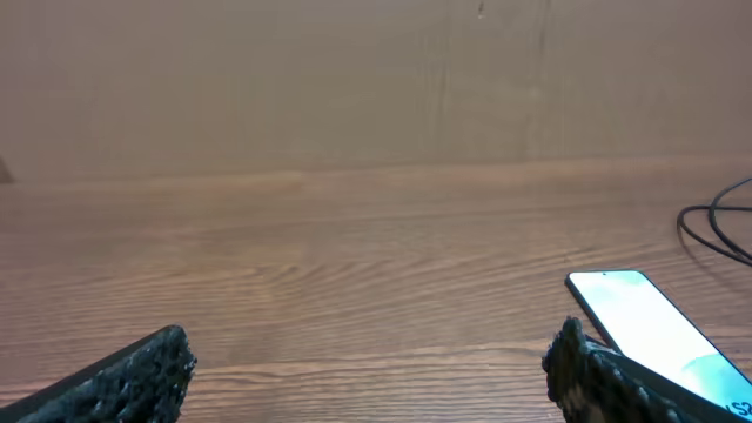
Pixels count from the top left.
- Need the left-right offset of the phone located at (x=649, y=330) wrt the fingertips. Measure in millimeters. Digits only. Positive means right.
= 222
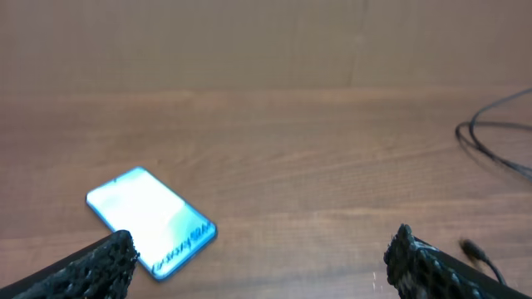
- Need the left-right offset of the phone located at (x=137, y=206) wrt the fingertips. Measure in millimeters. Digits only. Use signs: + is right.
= -146
